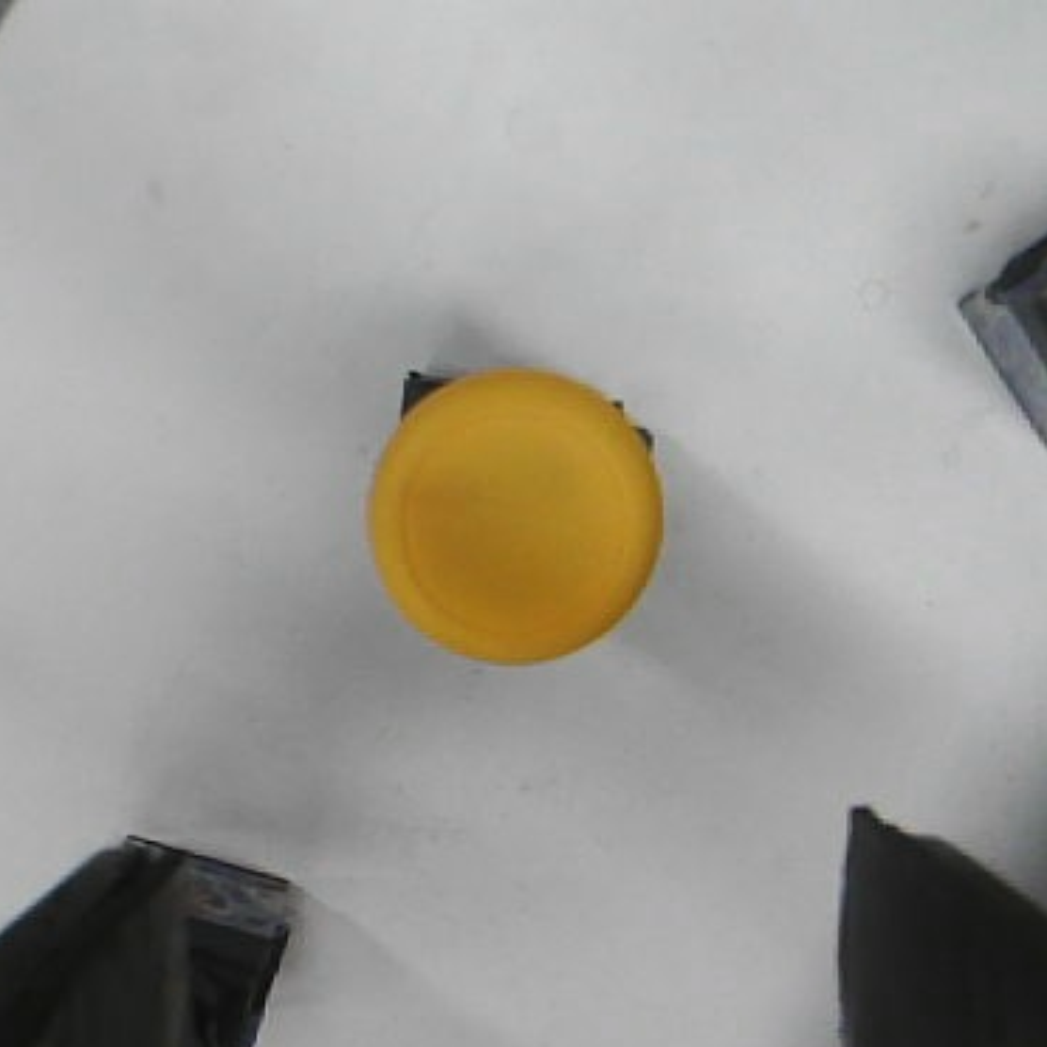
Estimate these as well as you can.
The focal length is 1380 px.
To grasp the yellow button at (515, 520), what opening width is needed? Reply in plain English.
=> A gripper closing on the yellow button at (515, 520) needs an opening of about 3.7 cm.
